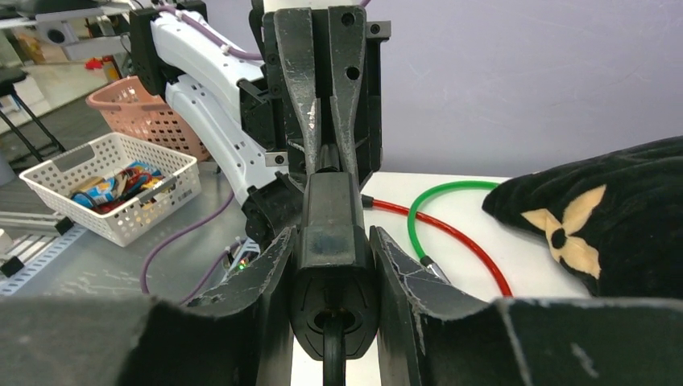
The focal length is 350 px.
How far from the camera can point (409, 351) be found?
7.1 cm

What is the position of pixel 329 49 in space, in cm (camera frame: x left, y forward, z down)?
(0.6, 19.8, -8.3)

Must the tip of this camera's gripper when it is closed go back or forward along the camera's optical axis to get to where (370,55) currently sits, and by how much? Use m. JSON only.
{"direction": "forward", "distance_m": 0.073}

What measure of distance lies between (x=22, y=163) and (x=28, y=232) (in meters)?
2.845

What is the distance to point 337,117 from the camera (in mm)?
177

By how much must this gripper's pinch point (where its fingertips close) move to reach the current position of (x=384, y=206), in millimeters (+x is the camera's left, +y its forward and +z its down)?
(-86, 506, 6)

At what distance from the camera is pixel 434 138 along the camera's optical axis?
735mm

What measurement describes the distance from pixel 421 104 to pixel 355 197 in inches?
24.32

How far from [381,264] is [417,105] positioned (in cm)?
64.1

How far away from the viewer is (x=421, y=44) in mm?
630

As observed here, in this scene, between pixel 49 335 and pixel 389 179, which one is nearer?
pixel 49 335

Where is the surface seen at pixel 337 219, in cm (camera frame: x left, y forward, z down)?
(0.1, 11.5, 0.8)

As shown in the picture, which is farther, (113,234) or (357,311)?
(113,234)

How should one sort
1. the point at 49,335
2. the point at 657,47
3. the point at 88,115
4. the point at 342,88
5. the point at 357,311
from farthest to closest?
the point at 88,115 → the point at 657,47 → the point at 342,88 → the point at 357,311 → the point at 49,335

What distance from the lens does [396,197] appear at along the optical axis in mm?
686

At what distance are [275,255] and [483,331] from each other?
0.247 feet

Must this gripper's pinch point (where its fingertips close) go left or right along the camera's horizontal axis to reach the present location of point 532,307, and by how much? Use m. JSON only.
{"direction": "right", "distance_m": 0.021}

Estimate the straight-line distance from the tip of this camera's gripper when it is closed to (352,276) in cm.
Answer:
5.1

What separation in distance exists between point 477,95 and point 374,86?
0.512 m

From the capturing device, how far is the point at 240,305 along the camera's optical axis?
6.8 cm

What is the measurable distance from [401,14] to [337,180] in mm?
576

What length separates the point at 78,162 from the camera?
76.5 cm

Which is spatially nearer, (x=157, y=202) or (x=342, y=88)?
(x=342, y=88)

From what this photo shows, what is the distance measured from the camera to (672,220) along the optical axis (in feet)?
1.199

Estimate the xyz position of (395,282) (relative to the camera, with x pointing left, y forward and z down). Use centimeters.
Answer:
(-1.4, 8.9, 2.3)

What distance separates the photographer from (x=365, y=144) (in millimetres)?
219

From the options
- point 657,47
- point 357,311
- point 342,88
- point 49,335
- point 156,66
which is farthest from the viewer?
point 657,47
